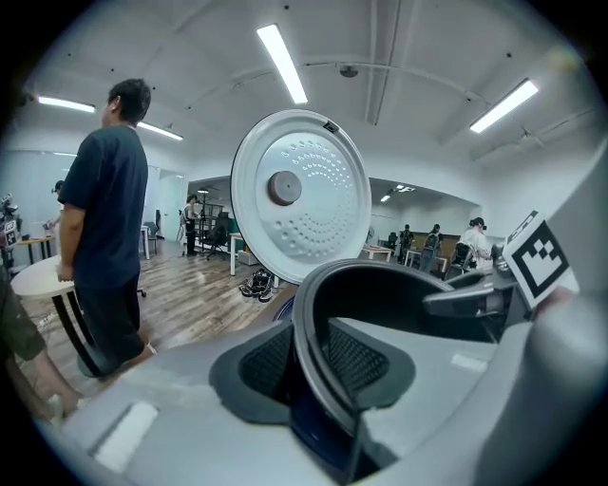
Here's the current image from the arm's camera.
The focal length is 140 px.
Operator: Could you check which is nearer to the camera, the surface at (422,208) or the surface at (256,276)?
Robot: The surface at (256,276).
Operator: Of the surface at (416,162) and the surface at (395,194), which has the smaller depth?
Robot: The surface at (416,162).
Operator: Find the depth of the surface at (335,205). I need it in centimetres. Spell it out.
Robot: Twenty-three centimetres.
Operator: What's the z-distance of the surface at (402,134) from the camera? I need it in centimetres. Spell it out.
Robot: Two hundred eleven centimetres.
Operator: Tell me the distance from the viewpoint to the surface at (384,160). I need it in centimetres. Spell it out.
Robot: Two hundred thirty-two centimetres.
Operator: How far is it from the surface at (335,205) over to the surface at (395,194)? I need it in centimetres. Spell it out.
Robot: Five hundred seventy-seven centimetres.
